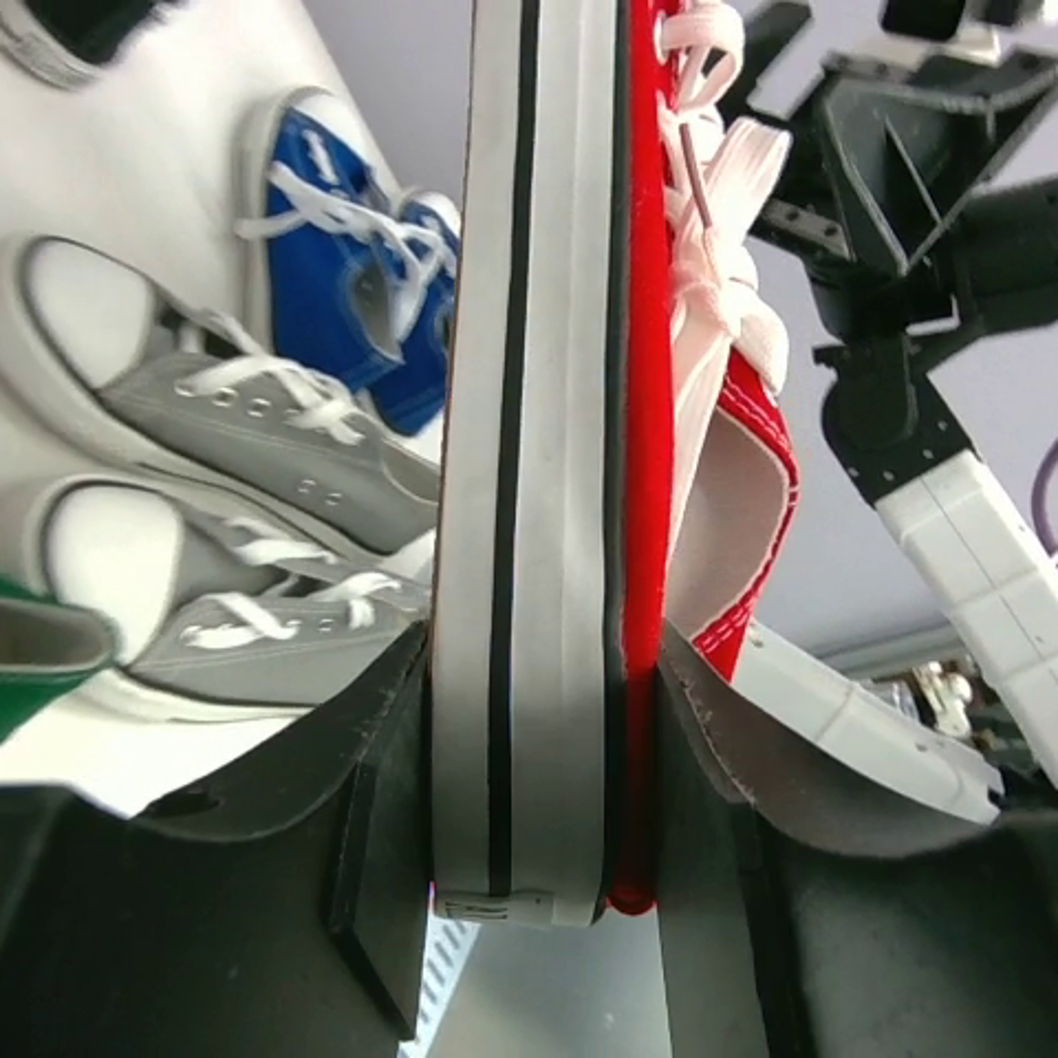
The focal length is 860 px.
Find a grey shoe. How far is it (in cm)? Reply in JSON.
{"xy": [159, 386], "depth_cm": 35.3}
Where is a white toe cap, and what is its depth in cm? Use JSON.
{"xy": [91, 303], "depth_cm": 34.1}
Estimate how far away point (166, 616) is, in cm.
32.8
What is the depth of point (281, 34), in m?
0.618
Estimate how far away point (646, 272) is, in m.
0.133
